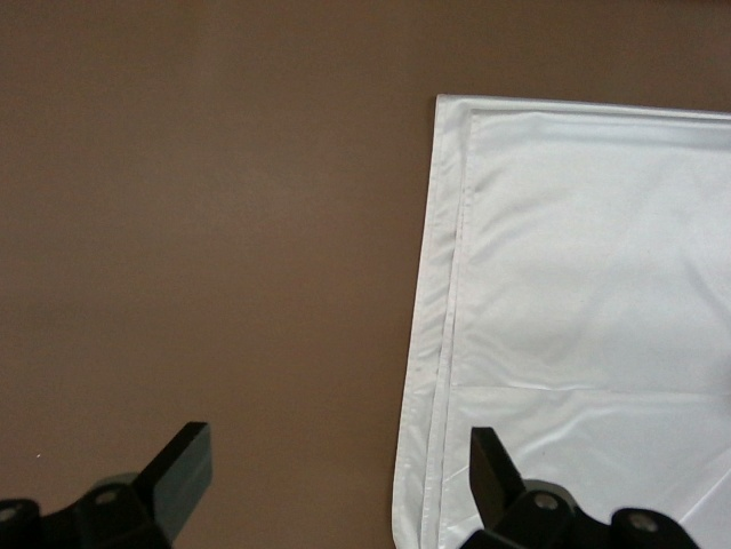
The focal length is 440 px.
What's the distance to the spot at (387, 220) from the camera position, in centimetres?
About 57.5 centimeters
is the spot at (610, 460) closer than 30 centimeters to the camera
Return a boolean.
False
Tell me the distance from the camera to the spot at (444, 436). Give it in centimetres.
About 60.1 centimeters
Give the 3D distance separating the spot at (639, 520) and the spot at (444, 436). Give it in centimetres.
About 53.2 centimeters
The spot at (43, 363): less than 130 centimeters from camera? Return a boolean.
True
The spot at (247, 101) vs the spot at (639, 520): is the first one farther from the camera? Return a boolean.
True
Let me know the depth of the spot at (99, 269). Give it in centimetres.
About 60.3 centimeters
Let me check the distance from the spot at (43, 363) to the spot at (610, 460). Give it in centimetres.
About 79.9 centimeters
